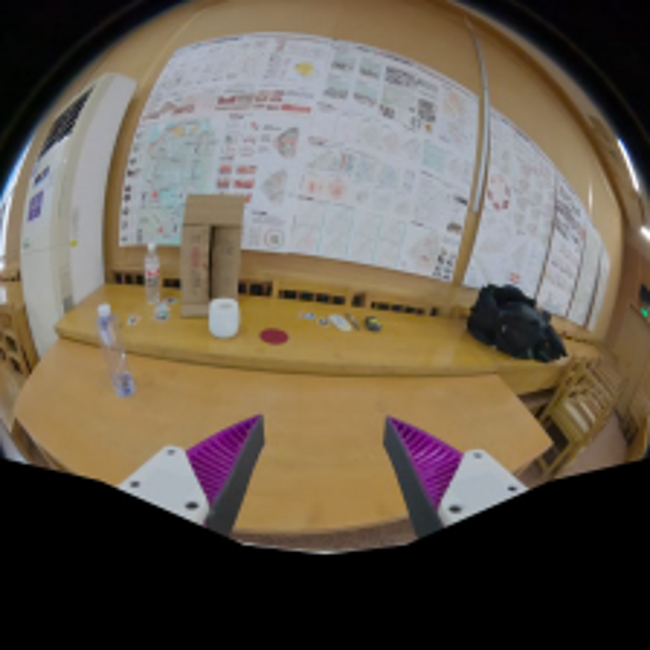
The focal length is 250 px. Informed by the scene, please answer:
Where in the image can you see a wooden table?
(320,407)

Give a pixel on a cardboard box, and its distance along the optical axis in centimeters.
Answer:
(210, 256), 84.6 centimeters

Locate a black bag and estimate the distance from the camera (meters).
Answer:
(517, 323), 0.898 meters

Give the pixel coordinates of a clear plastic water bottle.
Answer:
(117, 346)

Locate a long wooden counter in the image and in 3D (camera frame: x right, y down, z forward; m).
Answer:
(378, 338), at (0.193, 0.050, 0.905)

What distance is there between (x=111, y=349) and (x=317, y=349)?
0.573 meters

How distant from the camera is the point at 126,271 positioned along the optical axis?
3.063 ft

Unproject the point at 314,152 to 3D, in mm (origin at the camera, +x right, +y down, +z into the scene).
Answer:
(-42, -690, 850)

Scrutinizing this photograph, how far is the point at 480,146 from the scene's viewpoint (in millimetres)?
875

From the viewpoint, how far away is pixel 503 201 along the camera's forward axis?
40.56 inches

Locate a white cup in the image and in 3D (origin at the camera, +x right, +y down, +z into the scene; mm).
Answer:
[224, 317], at (-281, -18, 674)

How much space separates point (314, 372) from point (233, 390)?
238mm

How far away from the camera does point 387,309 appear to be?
122.0cm

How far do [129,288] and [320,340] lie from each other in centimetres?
89.7

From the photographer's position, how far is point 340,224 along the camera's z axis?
1.007 m

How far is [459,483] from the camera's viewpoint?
0.239 ft

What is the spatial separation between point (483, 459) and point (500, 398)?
906 mm

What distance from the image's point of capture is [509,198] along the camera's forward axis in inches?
40.40

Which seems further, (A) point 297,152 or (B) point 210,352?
(A) point 297,152

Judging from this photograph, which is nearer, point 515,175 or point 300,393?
point 300,393

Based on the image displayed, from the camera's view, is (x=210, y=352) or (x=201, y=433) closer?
(x=201, y=433)

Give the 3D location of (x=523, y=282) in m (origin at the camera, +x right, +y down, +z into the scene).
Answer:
(1.348, -0.279, 1.308)

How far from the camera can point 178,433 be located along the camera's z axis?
1.424 feet
